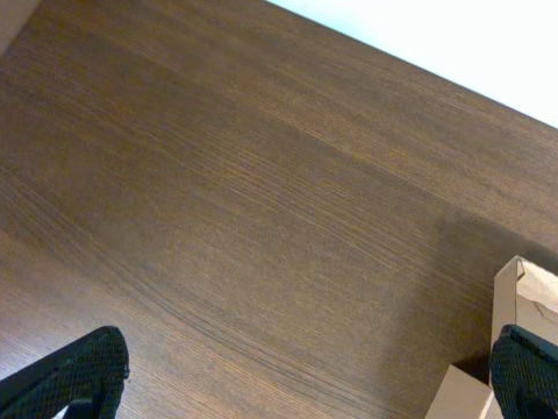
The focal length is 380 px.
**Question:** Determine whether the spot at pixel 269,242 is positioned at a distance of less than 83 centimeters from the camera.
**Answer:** yes

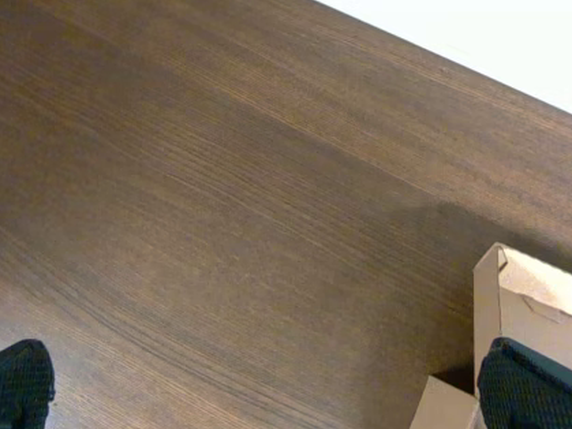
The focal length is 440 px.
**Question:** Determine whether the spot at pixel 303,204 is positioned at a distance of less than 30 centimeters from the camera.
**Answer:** no

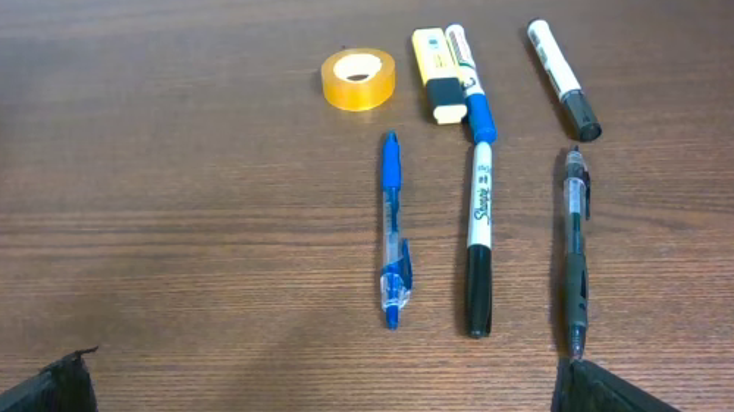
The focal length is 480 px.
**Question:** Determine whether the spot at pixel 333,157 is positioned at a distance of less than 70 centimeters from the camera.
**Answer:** yes

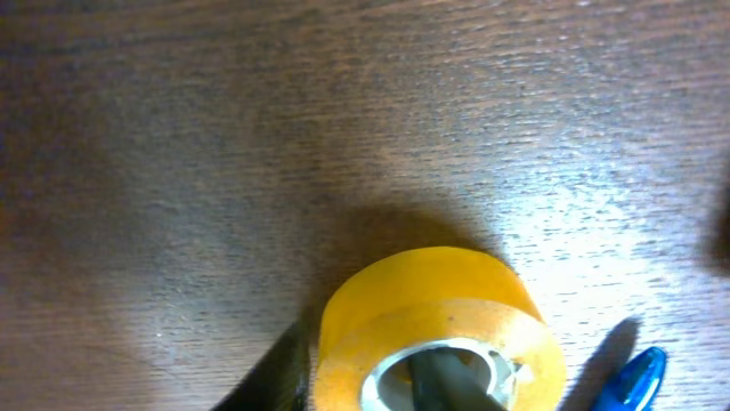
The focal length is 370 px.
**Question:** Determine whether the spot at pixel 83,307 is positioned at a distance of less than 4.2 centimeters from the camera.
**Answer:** no

